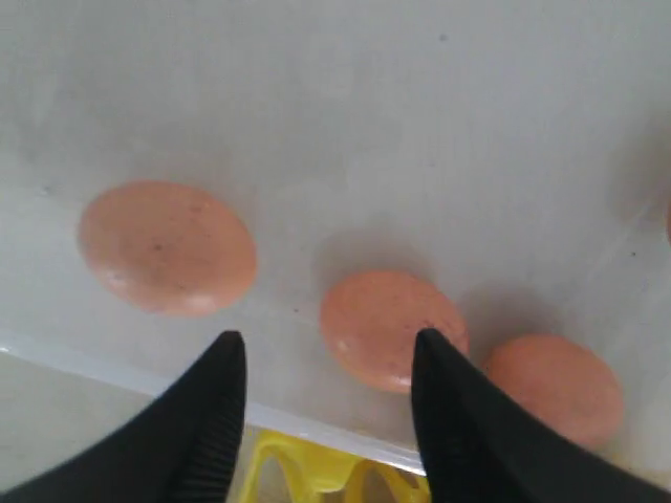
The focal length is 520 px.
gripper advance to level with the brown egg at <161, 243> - 4.3 centimetres
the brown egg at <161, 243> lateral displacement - 5.1 centimetres left
